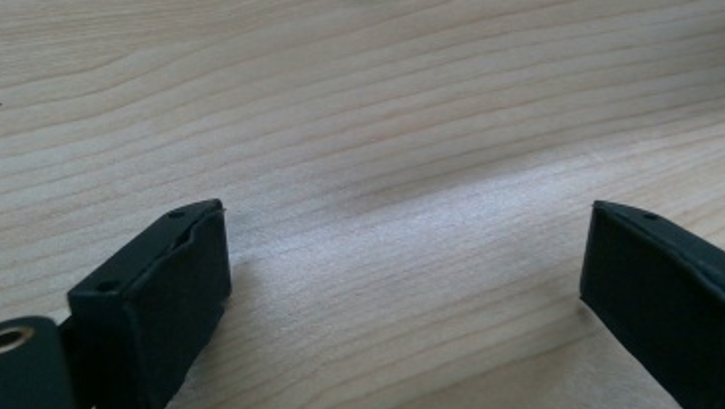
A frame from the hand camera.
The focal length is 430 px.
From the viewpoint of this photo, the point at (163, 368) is 2.6 in away.
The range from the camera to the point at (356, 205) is 4.5 in.
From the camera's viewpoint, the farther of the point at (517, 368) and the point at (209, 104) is the point at (209, 104).
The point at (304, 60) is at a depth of 5.4 in.
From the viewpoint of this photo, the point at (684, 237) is 2.9 in away.
